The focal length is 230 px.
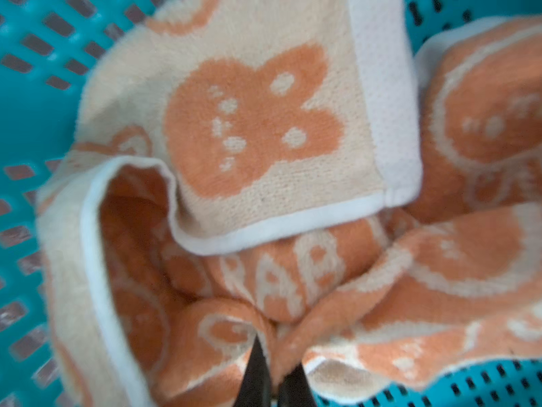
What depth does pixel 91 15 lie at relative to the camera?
7.9 cm

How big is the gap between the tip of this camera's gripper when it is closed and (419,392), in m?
0.115

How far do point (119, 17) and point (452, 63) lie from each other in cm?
12.1

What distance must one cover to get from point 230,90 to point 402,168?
6.6 cm

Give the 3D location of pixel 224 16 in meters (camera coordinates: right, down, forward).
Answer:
(-0.016, -0.061, 0.080)

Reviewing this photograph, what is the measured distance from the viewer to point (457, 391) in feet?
0.453

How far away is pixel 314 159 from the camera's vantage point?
0.266ft

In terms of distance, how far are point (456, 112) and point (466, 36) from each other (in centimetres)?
2.6

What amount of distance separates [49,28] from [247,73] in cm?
6.6

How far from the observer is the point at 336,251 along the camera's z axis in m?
0.081

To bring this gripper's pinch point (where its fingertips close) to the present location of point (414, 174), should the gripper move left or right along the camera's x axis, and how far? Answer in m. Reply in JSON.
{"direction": "right", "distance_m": 0.051}

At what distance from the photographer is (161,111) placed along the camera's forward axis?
0.086m

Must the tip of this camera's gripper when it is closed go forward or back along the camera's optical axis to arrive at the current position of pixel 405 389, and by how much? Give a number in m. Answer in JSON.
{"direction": "forward", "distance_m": 0.043}

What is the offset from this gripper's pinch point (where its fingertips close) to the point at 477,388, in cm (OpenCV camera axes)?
(12.4, 5.2, 4.1)

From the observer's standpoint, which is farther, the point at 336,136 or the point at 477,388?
the point at 477,388

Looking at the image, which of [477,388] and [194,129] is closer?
[194,129]

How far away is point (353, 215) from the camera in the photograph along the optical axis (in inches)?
3.12

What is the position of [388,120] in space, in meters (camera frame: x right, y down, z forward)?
(0.040, -0.026, 0.077)

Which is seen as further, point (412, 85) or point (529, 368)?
point (529, 368)

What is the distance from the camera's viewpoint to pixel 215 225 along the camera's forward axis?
8.4cm

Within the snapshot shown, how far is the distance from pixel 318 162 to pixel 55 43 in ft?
0.330

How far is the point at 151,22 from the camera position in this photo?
84 mm

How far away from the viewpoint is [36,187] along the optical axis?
3.55 inches

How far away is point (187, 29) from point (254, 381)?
0.361 ft

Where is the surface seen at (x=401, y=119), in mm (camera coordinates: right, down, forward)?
(44, -26, 77)
